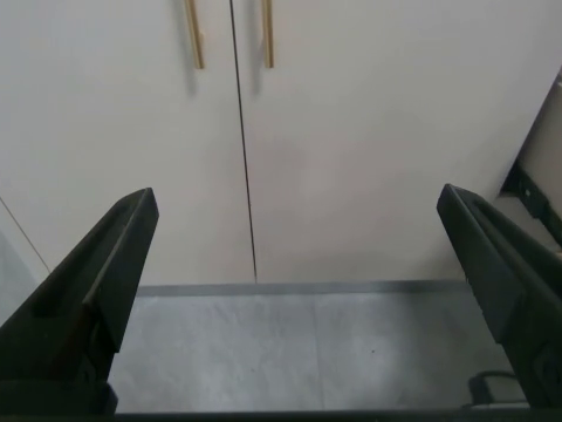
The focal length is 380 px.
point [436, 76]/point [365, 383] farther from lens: point [365, 383]
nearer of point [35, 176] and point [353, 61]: point [353, 61]
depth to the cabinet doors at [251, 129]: 54.4 cm
